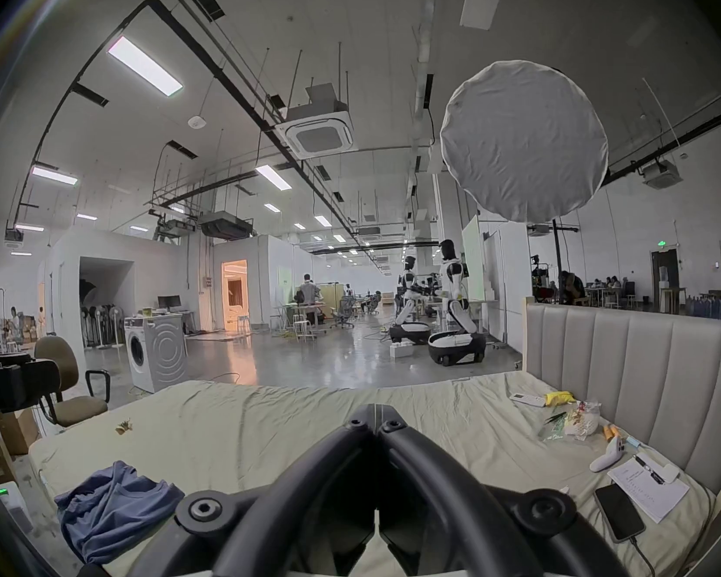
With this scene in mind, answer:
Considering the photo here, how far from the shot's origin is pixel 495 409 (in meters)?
0.728

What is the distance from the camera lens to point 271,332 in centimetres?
669.2

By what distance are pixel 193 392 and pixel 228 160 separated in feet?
23.409

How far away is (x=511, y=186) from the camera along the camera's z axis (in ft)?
3.364

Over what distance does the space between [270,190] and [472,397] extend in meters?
8.298

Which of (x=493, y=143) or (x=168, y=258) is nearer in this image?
(x=493, y=143)

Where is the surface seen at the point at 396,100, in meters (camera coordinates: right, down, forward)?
(0.724, -4.215, 4.463)

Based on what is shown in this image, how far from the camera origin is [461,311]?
289.4cm

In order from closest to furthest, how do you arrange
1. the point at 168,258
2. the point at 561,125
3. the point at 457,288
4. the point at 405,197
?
the point at 561,125 → the point at 457,288 → the point at 168,258 → the point at 405,197

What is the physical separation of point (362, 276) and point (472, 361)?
525.4 cm

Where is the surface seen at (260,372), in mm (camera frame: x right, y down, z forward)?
(-1427, 1166, 3187)

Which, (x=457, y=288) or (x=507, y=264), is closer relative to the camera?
(x=457, y=288)

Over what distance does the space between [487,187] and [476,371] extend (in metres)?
2.039

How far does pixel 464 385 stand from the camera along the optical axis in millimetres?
1010

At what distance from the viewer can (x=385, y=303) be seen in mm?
7264

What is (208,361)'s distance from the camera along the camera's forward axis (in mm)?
3729

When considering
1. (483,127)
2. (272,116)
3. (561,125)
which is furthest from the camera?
(272,116)

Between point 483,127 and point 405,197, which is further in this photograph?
point 405,197

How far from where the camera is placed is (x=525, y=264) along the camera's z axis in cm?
240.0

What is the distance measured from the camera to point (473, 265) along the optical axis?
158.11 inches

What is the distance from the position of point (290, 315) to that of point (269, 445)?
6.944 meters

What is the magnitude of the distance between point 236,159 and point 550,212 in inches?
296.08

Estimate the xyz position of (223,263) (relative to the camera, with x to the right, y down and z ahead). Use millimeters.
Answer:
(-4559, -860, 7411)
